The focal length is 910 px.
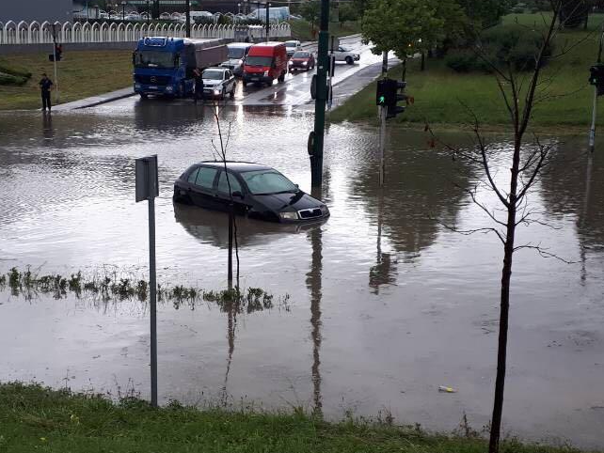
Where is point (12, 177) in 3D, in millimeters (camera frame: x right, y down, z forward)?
(-7768, -1330, 24028)

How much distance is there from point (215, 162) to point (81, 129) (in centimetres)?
1728

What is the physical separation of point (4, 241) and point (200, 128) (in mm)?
19691

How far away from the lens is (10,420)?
804 centimetres

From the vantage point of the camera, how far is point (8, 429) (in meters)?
7.69

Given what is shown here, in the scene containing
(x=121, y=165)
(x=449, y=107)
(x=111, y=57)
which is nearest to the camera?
(x=121, y=165)

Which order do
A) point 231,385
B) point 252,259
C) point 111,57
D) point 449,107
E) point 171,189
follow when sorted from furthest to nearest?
point 111,57
point 449,107
point 171,189
point 252,259
point 231,385

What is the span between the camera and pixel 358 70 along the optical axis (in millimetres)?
60860

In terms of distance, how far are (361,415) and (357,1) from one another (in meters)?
65.2

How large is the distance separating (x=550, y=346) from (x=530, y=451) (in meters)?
3.56

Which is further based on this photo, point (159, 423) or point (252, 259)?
point (252, 259)

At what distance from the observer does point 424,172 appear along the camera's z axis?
2536 centimetres

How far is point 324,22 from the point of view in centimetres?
2119

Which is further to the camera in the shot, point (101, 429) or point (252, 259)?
point (252, 259)

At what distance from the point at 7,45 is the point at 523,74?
29.9m

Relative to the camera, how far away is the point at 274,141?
1276 inches

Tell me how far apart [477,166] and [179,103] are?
22987 millimetres

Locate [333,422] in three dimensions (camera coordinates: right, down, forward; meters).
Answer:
(0.30, 1.87, 8.77)

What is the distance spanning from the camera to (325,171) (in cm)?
2515

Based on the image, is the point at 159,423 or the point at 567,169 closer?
the point at 159,423

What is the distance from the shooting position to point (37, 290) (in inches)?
522

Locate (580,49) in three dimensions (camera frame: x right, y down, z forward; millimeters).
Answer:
(14210, -9082, 47960)

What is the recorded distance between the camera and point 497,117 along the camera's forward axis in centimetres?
3614
